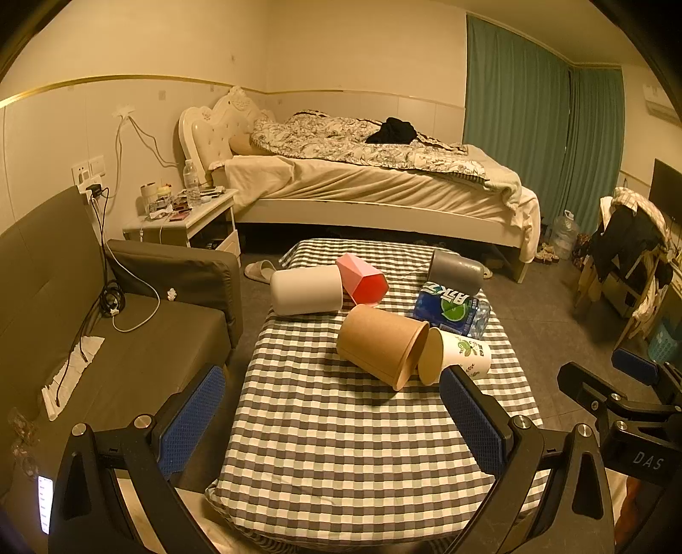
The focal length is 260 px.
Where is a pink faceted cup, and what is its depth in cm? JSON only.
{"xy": [362, 279], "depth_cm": 39.0}
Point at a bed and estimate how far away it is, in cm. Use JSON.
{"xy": [375, 179], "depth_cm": 121.8}
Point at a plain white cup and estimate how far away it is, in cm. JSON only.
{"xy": [307, 290], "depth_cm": 37.0}
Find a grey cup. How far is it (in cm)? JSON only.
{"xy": [456, 266], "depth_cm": 42.8}
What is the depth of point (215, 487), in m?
0.193
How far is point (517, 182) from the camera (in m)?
1.102
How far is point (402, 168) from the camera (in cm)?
120.0
